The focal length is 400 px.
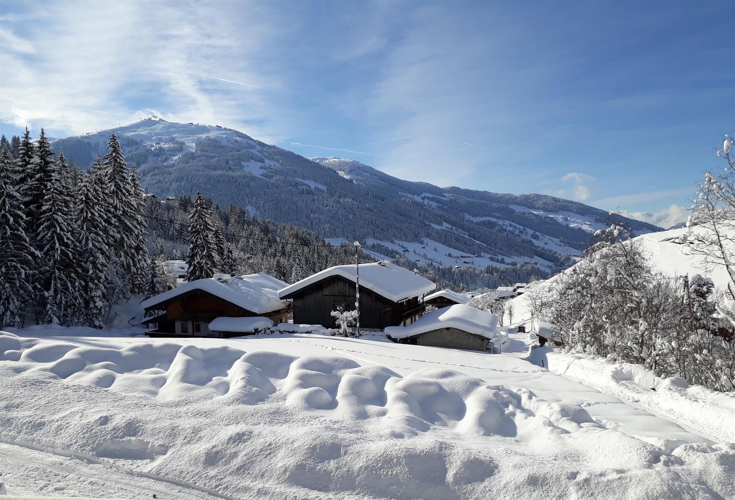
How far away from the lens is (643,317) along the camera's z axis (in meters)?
15.3

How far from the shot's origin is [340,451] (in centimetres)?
506

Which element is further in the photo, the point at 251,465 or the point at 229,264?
the point at 229,264

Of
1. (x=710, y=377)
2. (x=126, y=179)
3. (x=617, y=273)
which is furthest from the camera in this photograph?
(x=126, y=179)

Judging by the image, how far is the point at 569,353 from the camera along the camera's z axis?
63.4 ft

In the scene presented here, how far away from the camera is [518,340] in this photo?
190 ft

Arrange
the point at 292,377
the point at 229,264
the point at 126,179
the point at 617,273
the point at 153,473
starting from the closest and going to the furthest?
the point at 153,473
the point at 292,377
the point at 617,273
the point at 126,179
the point at 229,264

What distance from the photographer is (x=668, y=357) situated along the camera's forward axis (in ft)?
41.7

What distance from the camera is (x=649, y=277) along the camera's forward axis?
16.8 m

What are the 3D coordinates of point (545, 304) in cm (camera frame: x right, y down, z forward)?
(1136, 348, 2577)

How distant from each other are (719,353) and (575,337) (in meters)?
7.79

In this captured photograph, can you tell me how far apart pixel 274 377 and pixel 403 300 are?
2355 centimetres

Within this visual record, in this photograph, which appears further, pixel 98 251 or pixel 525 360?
pixel 98 251

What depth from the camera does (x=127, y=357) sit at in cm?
834

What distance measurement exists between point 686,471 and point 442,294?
64234 millimetres

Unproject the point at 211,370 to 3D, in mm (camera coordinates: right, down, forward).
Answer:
(-3101, 2397, 8016)

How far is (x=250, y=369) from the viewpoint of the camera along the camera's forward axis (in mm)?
7742

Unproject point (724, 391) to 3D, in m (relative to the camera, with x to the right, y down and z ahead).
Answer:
(9.19, 3.65, 10.38)

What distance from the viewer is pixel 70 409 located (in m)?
5.84

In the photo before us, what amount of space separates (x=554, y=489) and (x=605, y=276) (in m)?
15.4

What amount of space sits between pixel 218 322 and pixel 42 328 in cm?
1075

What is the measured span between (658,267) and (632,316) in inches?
671

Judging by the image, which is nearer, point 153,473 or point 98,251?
point 153,473
